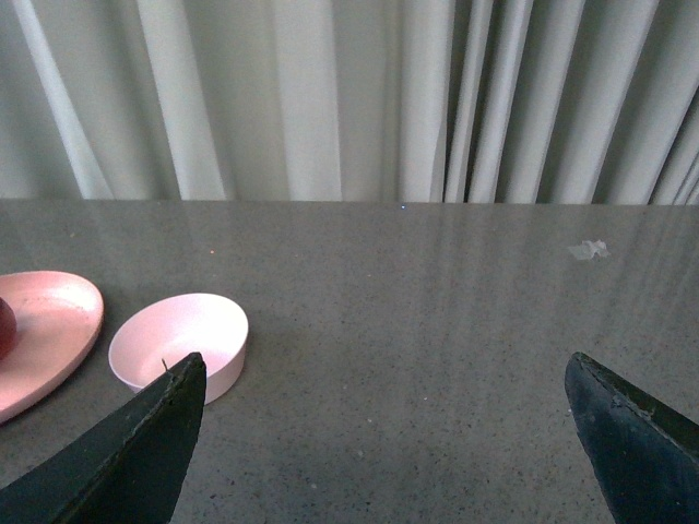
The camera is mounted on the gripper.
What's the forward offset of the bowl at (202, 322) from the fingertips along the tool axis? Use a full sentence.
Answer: The forward distance from the fingertips along the gripper's axis to the bowl at (202, 322) is 27.5 centimetres.
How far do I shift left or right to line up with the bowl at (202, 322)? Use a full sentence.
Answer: To be in line with the bowl at (202, 322), the fingertips should slide 15.7 centimetres left.
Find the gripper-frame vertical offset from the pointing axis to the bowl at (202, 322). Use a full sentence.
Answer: For the arm to point straight at the bowl at (202, 322), its up/down shift in the tool frame is 19.8 centimetres down.
